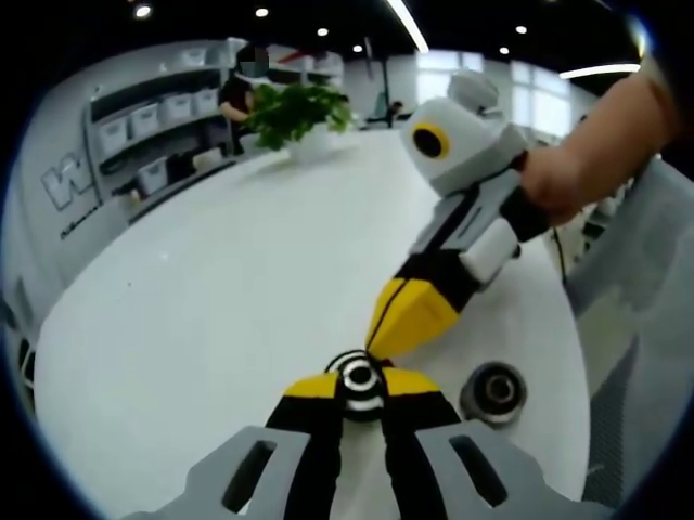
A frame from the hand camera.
Q: Q: distance between point [429, 376] and point [434, 289]?
Options: 0.127 m | 0.069 m
A: 0.069 m
Q: By how much does the camera's distance to point [178, 159] exceed its distance to point [210, 243]?
Options: 0.634 m | 1.140 m | 2.048 m
A: 1.140 m
Q: Need to know if point [434, 289] is further from the camera than point [319, 267].
Options: No | Yes
A: No
Q: how far away is point [429, 376] from the camera in this shot
Options: 0.091 m | 0.133 m
A: 0.133 m
Q: So how far away from us is point [530, 131] in this picture?
Options: 3.069 m | 1.801 m
A: 3.069 m
Q: Please report the distance between the lens and point [163, 322].
Options: 0.346 m | 0.099 m | 0.185 m
A: 0.185 m
Q: What distance separates point [530, 131] from point [210, 243]?
Options: 10.899 m | 1.338 m | 2.692 m | 5.417 m
A: 5.417 m
